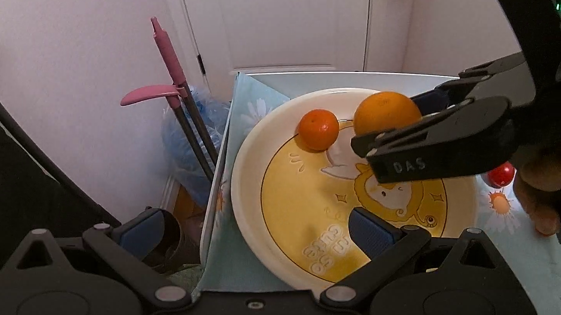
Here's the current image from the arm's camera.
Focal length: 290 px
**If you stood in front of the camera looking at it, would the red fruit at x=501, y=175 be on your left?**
yes

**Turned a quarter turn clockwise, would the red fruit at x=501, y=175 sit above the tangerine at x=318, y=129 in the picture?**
no

